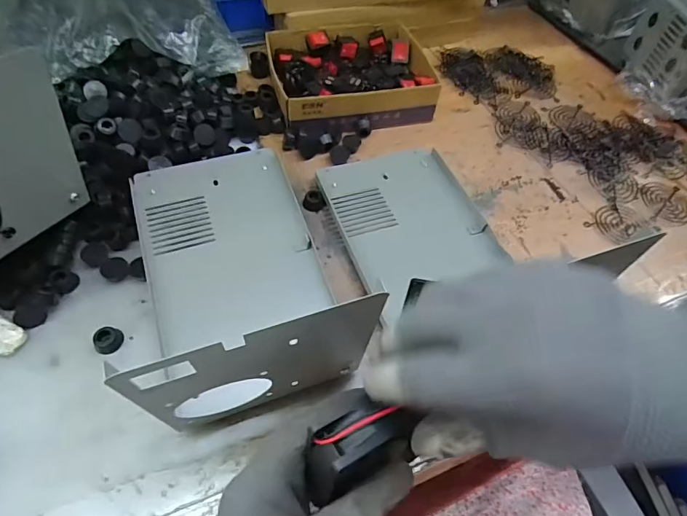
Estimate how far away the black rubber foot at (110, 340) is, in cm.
39.9
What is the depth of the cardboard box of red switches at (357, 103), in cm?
61.0
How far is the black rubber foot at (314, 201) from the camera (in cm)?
50.4
